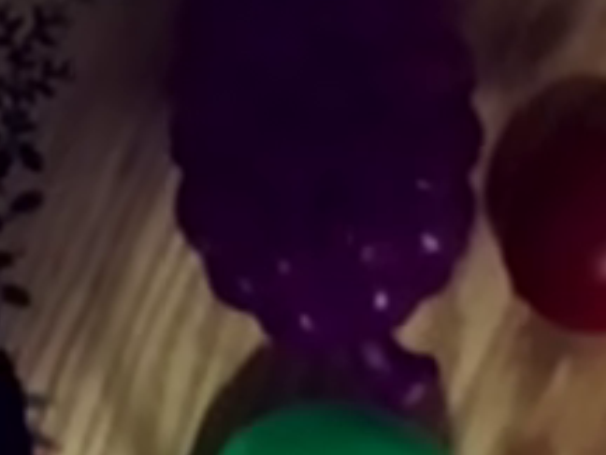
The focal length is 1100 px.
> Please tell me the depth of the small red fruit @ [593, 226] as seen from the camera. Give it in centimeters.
23.0
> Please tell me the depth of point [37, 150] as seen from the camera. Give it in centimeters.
24.2
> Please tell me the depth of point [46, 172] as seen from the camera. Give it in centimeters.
24.5
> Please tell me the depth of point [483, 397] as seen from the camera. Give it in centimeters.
28.1
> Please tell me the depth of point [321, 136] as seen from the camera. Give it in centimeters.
20.2
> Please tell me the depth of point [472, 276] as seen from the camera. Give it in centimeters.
27.1
